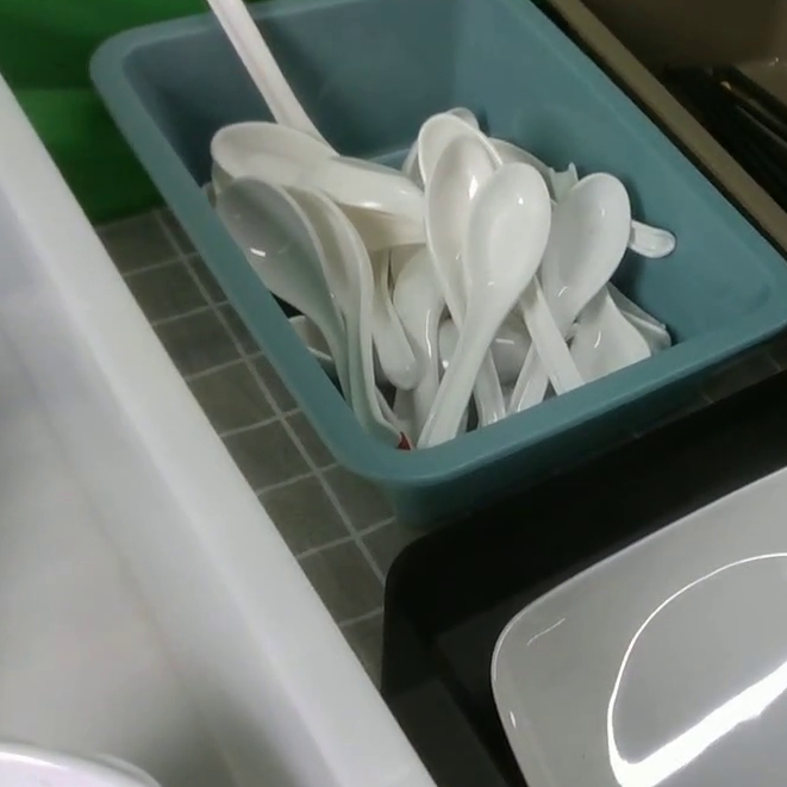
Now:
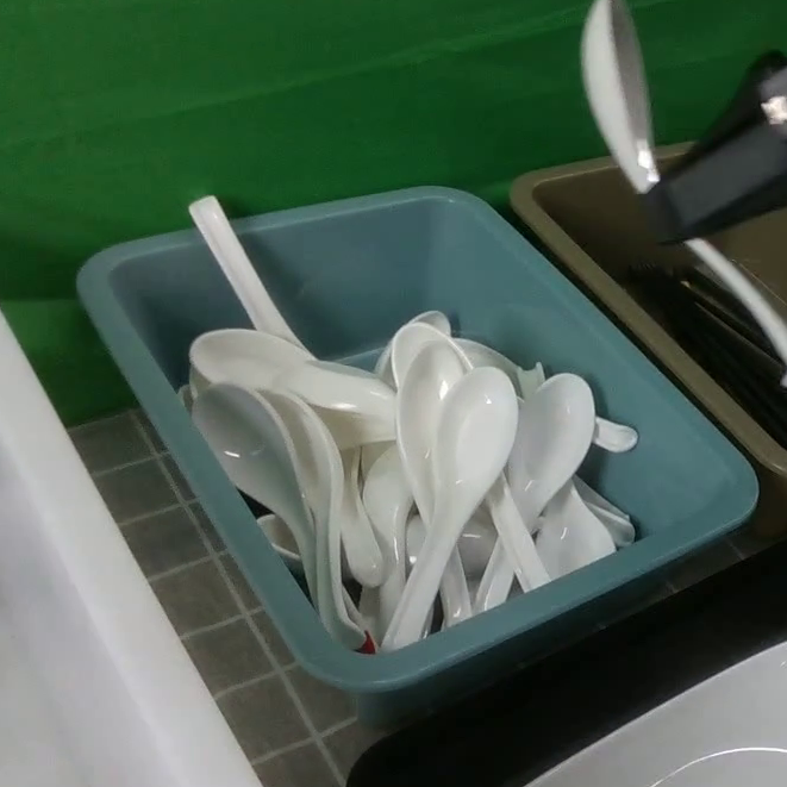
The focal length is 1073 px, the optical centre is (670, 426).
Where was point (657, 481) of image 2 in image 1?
[694, 289]
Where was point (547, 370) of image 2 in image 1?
[580, 171]
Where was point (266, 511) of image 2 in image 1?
[296, 312]
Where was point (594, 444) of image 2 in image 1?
[630, 249]
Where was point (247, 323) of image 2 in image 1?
[268, 116]
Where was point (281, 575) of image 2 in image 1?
[316, 376]
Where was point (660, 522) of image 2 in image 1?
[696, 330]
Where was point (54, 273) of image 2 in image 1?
[66, 60]
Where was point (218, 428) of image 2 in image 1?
[243, 225]
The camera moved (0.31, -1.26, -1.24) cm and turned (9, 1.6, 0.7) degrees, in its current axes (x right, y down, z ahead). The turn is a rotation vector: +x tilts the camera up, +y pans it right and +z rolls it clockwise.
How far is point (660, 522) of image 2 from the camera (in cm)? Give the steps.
In image 1: (696, 330)
Lens distortion: small
Corrected for the turn = (696, 330) rotated by (-9, -1.6, -0.7) degrees = (666, 499)
Parallax in y = 499 - 522 = -23 px
Pixels from centre = 499 - 426 = 73 px
Depth = (focal length · move down - pixels from centre · move ahead) / parallax = (1073 · (-1.26) - 73 · (-1.24)) / (-23) = (-1351.98 - (-90.52)) / (-23) = -1261.46 / (-23) = 54.8 cm
